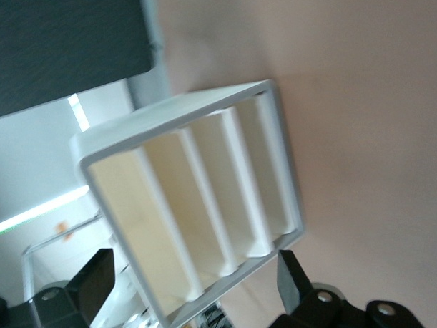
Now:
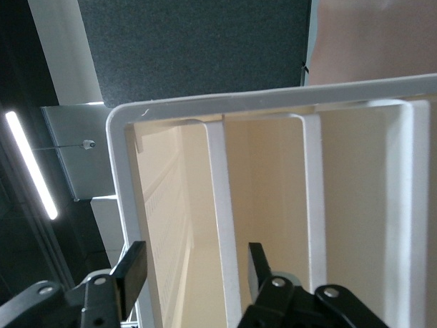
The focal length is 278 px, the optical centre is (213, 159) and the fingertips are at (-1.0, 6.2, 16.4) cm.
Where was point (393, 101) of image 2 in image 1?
[219, 110]
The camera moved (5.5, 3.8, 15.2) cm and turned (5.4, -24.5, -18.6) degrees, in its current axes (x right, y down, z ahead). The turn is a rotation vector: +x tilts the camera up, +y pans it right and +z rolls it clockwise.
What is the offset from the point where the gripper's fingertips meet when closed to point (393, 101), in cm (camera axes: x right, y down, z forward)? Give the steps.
Match in image 1: (219, 110)
Lens distortion: small
With the camera's turn undone = (219, 110) rotated by (-5.4, 24.5, 18.6) degrees = (357, 158)
Disparity in y = 158 - 101 = 57 px
Pixels from centre = 158 - 159 = -1 px
Depth = (focal length * move down - pixels from centre * move ahead) / disparity = (278 * 3.8 - (-1) * 15.2) / 57 = (1056.4 - (-15.2)) / 57 = 1071.6 / 57 = 18.8 cm
Right of the camera ≈ 12.3 cm
Down from the camera ≈ -4.0 cm
Offset = (right, down, depth) - fingertips = (12.3, -4.0, 18.8) - (-1.0, 6.2, 16.4) = (13.3, -10.2, 2.4) cm
Between the fingers? no
